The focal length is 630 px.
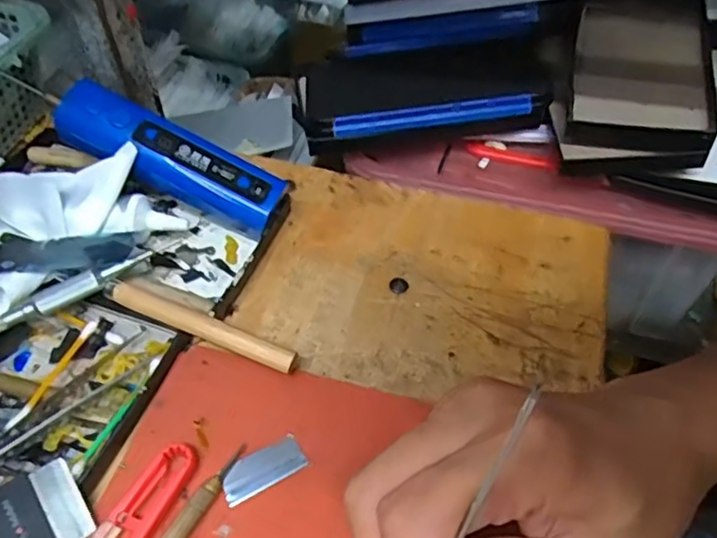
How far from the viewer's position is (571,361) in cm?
33.1

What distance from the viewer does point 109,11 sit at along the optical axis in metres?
0.340

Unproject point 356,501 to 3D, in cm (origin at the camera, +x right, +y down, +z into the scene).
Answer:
(0.0, 7.4, 20.0)

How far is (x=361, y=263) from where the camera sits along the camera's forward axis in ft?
1.226

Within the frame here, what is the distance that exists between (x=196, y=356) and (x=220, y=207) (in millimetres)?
86

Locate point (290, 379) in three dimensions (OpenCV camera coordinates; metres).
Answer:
(-0.034, 0.055, 0.318)

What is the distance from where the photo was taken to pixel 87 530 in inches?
10.49

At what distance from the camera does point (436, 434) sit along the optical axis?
0.202 meters

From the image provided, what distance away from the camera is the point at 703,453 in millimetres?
216

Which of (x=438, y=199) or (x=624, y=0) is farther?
(x=624, y=0)

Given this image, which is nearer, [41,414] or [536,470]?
[536,470]

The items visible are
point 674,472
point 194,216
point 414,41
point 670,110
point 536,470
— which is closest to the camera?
point 536,470

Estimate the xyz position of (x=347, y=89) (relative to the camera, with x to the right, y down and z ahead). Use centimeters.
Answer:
(-0.8, -14.0, 49.4)

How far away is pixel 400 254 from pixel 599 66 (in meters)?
0.231

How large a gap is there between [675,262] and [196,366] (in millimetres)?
368

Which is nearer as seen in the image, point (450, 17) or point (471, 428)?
point (471, 428)

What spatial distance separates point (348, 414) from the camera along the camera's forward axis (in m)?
0.306

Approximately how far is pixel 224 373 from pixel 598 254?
22.7cm

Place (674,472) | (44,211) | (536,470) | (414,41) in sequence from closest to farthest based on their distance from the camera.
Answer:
(536,470)
(674,472)
(44,211)
(414,41)

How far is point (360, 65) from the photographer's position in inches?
19.15

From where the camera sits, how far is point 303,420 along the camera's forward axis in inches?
11.95

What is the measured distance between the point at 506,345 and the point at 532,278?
0.049 meters

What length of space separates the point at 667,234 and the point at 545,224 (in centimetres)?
10.3
